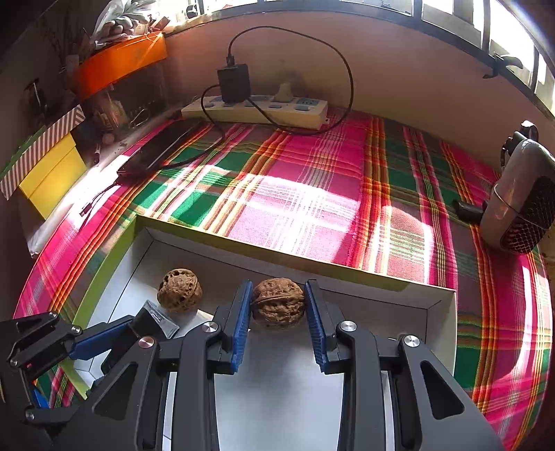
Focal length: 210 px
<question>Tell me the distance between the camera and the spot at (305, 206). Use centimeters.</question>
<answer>18.8 cm</answer>
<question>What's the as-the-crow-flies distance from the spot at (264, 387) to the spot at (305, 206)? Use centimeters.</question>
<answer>14.7 cm</answer>
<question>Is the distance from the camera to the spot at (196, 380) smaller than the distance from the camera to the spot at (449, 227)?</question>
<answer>Yep</answer>
